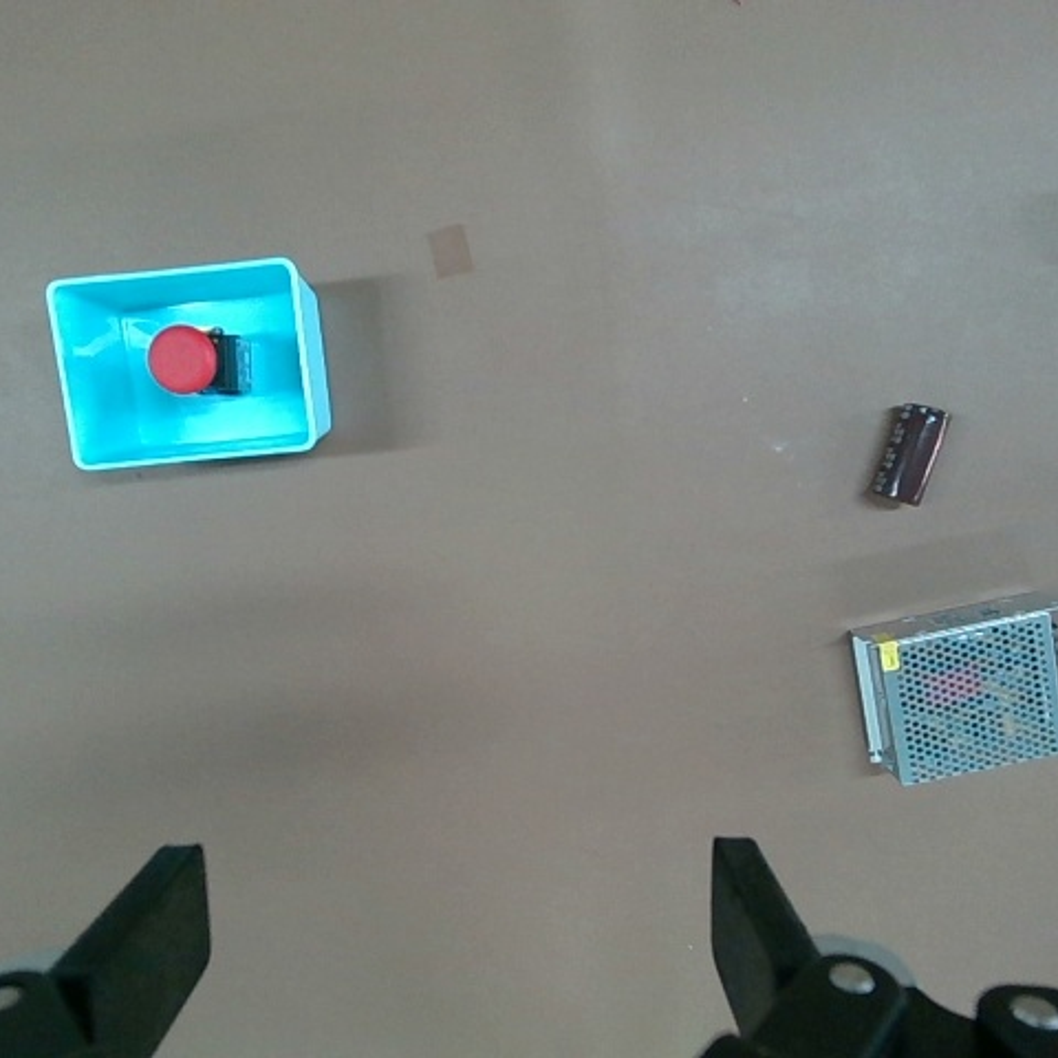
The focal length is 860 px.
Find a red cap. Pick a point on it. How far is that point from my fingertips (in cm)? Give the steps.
Where the fingertips would meet: pixel (464, 861), depth ≈ 16.4 cm
Red cap: pixel (181, 351), depth ≈ 47.4 cm
Ahead = object depth − fingertip depth = 47.4 − 16.4 = 31.0 cm
Right of the fingertips ≈ -17.7 cm
Down from the fingertips ≈ -16.7 cm
Distance = √(ahead² + right² + down²) = √(31.0² + (-17.7)² + (-16.7)²) = 39.4 cm
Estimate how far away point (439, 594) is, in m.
0.574
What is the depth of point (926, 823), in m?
0.593
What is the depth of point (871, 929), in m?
0.606
